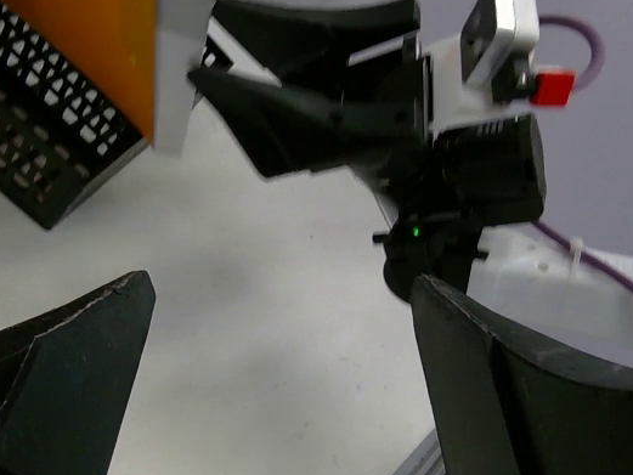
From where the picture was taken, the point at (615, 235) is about 0.658m away.
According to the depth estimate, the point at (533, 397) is 0.075m from the camera.
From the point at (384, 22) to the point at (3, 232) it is 0.325m.
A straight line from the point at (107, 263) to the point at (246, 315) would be 0.153m long.
